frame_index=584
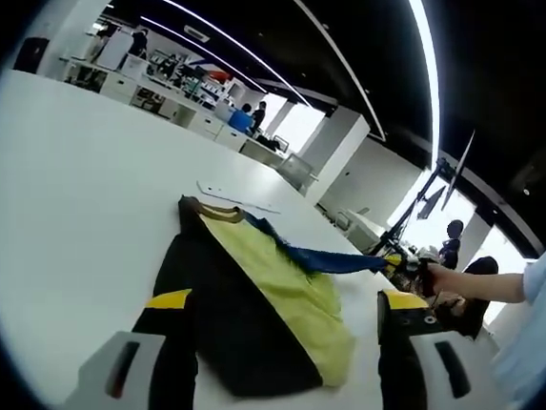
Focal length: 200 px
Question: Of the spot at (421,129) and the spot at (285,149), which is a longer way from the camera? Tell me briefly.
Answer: That's the spot at (285,149).

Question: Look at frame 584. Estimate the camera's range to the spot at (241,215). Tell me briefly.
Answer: Looks like 0.45 m.

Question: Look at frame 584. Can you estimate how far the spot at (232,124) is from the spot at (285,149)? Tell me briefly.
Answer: 2.26 m

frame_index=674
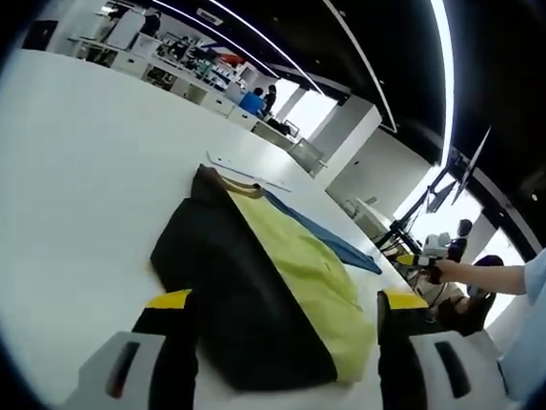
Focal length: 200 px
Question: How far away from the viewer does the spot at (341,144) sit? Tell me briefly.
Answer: Its depth is about 4.05 m.

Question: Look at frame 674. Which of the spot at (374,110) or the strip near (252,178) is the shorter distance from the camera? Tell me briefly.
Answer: The strip near (252,178).

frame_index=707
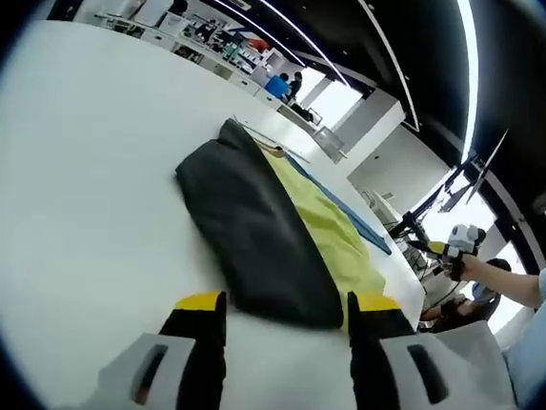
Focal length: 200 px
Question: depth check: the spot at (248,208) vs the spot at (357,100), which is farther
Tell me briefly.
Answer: The spot at (357,100) is more distant.

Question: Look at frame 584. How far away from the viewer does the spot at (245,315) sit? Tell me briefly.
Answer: I'd estimate 0.21 m.

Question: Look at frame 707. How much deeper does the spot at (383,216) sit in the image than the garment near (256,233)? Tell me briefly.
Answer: Around 2.10 m, I think.

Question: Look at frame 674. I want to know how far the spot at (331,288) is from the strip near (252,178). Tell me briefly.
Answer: Roughly 0.33 m in a straight line.

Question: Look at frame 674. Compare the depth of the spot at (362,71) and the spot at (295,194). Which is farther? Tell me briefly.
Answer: The spot at (362,71) is more distant.

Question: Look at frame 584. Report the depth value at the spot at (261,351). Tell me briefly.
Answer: I'd estimate 0.18 m.

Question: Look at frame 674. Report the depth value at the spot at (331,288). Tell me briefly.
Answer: It's about 0.26 m away.

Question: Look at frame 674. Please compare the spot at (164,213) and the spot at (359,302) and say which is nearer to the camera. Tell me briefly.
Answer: Should be the spot at (164,213).

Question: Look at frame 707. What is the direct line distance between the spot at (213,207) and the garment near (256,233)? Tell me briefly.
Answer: Somewhere around 0.04 m.

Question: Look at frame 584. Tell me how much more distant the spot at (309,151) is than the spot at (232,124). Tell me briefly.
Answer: Something like 2.09 m.

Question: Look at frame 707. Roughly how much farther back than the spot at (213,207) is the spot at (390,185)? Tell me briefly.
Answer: Approximately 4.16 m.

